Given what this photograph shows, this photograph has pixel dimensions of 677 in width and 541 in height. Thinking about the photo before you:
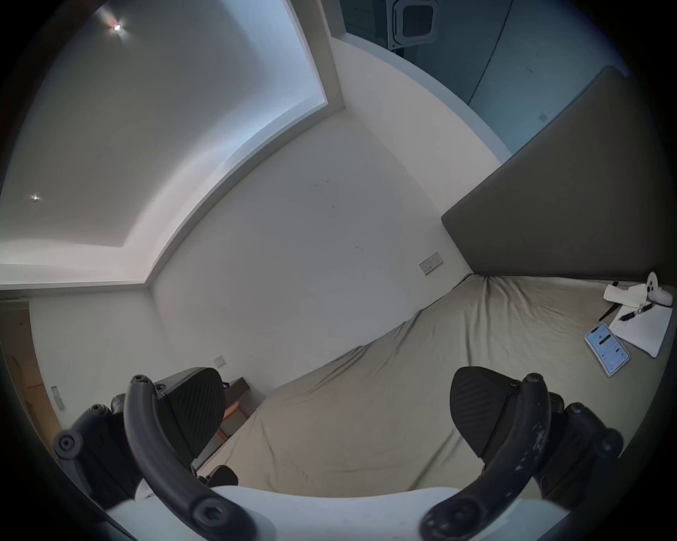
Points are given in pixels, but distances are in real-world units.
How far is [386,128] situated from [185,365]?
3.25m

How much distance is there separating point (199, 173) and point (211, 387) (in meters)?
2.21

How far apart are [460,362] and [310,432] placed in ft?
2.25

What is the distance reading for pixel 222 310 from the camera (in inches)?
67.22

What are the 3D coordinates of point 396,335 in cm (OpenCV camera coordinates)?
(38.8, 43.3, 127.4)

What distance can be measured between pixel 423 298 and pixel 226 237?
1808 mm

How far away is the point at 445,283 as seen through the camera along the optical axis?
137.6 cm

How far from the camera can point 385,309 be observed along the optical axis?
4.774 ft

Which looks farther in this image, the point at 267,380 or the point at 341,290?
the point at 267,380

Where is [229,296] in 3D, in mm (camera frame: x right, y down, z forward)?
(-1030, 237, 1691)

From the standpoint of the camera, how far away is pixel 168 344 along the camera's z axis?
6.226 ft

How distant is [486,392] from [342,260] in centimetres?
146.4

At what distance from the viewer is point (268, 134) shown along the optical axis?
5.016 feet

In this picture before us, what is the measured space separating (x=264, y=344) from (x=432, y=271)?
5.038ft

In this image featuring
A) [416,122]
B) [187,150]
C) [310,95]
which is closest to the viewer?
[416,122]

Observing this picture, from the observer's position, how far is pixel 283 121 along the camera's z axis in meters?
1.51

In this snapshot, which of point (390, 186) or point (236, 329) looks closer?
point (390, 186)

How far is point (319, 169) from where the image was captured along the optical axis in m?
1.55

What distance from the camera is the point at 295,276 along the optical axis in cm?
157.6

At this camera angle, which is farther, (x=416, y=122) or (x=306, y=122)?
(x=306, y=122)

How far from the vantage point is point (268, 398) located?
55.57 inches

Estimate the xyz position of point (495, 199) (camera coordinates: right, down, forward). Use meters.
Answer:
(0.667, -0.305, 0.643)

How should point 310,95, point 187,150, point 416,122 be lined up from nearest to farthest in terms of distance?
1. point 416,122
2. point 187,150
3. point 310,95
